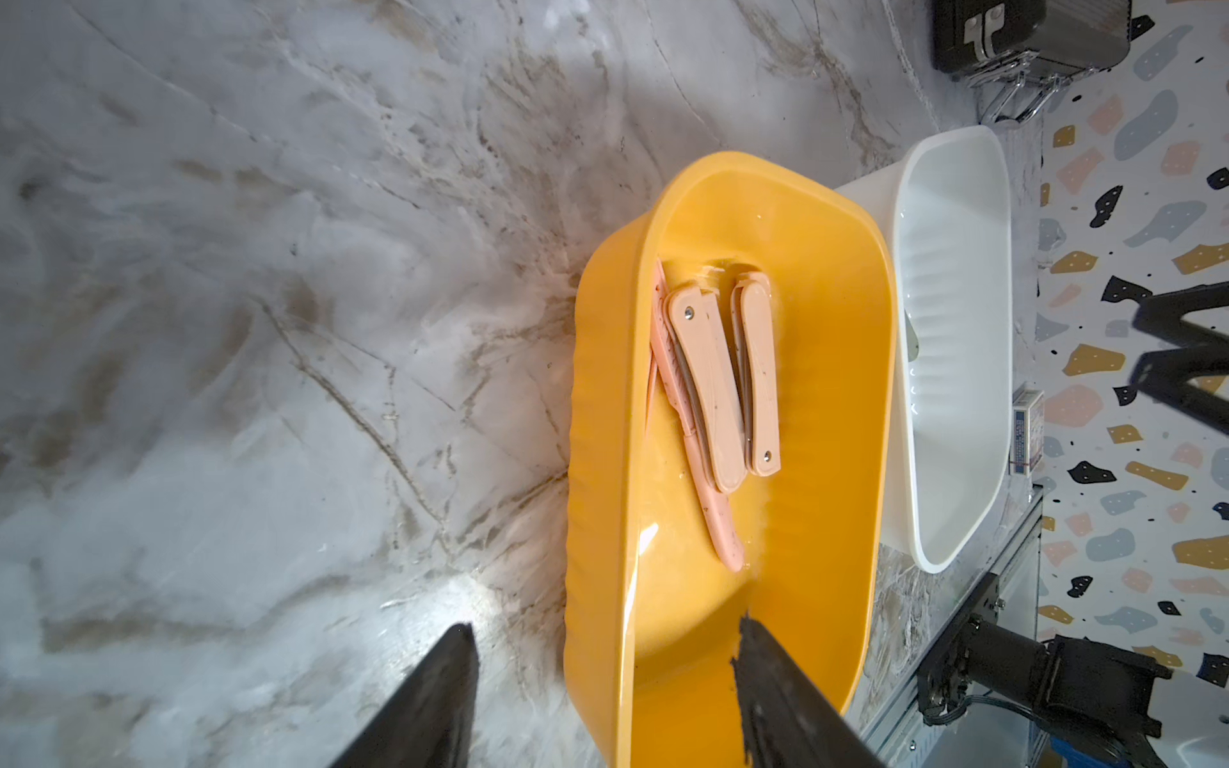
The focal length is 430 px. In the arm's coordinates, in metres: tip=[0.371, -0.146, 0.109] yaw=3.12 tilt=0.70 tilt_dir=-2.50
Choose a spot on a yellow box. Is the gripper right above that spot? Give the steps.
Yellow box: pixel (831, 332)
Spot straight below the gripper: (478, 521)
Offset right in the picture ≈ 0.177 m
Offset up in the picture ≈ 0.076 m
Picture right, in the arm's axes = (cos(yaw), sin(yaw)) = (cos(3.12), sin(3.12)) = (-1.000, 0.022)
Picture up, in the arm's axes = (-sin(yaw), cos(yaw)) = (-0.022, -1.000)
Move = offset right × picture right + offset up × picture up = 0.177 × (-1.000, 0.022) + 0.076 × (-0.022, -1.000) = (-0.179, -0.072) m
New position = tip + move = (0.371, -0.146) + (-0.179, -0.072) = (0.192, -0.218) m
Length of the move = √((-0.179)² + (-0.072)²) = 0.193 m
Lined up (within 0.02 m)? 0.193 ≥ 0.02, so no
